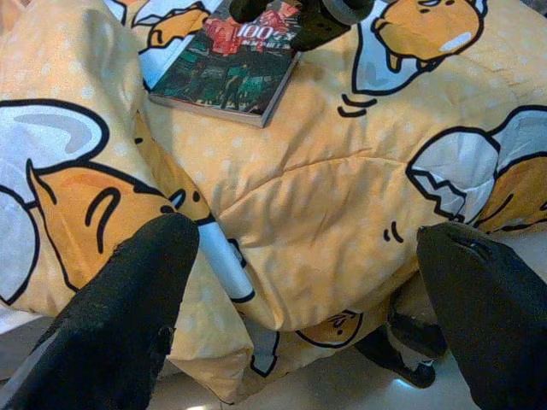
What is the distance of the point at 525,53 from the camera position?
1.298 feet

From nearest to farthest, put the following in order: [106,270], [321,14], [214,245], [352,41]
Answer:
1. [106,270]
2. [321,14]
3. [214,245]
4. [352,41]

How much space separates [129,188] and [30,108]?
0.12m

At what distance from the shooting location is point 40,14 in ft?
1.10

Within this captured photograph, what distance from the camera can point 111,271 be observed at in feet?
0.22

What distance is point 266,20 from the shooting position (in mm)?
439

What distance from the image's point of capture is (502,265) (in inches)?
2.89

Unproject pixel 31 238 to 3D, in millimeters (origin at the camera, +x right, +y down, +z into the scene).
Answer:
(-220, 31, 310)

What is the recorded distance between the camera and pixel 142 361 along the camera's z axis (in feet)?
0.22

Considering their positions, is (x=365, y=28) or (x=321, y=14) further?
(x=365, y=28)

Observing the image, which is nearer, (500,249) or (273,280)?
(500,249)

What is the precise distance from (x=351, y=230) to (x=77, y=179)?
0.26 m

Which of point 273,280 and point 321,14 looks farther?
point 273,280

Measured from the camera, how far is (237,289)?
0.34 m

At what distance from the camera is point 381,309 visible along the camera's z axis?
57.5 centimetres

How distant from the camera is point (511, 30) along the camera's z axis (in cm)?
41.6

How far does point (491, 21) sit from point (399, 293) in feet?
1.24

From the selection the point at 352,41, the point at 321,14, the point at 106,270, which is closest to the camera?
the point at 106,270

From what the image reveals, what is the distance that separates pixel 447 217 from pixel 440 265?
0.32 m

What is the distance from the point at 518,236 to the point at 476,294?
1.597 feet

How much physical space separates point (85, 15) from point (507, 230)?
1.785 ft

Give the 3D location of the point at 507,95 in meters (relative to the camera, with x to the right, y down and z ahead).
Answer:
(0.248, -0.118, 0.370)

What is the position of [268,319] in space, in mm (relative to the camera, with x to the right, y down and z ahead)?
(-8, 118, 356)
